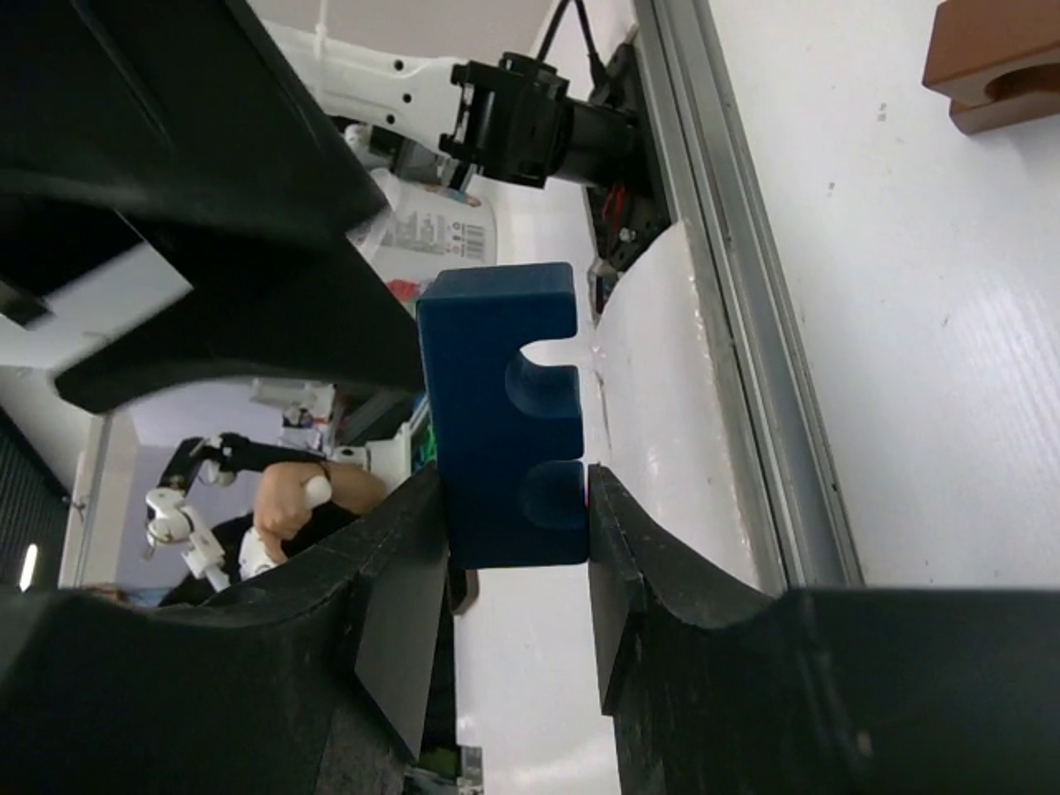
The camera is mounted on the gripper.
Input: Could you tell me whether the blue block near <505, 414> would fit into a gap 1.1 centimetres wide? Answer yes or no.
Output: no
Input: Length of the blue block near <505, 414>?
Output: The maximum extent of the blue block near <505, 414> is roughly 6.1 centimetres.
